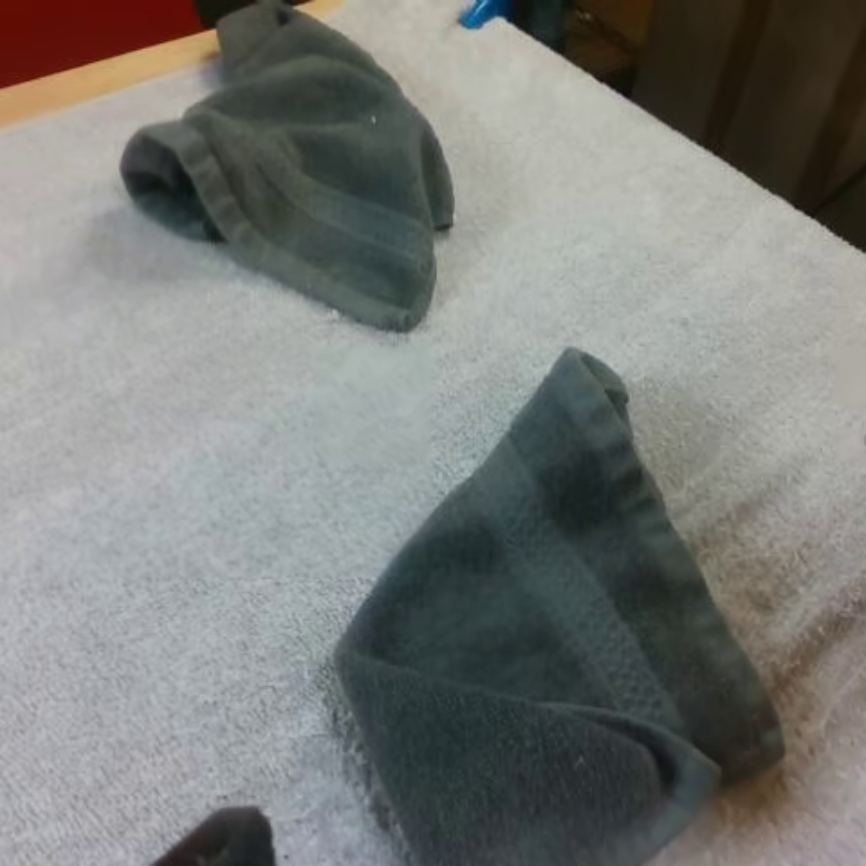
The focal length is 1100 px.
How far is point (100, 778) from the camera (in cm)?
38.5
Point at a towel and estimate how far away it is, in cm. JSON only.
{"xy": [497, 729], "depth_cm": 38.5}
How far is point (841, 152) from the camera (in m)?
1.617
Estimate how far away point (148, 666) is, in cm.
41.3
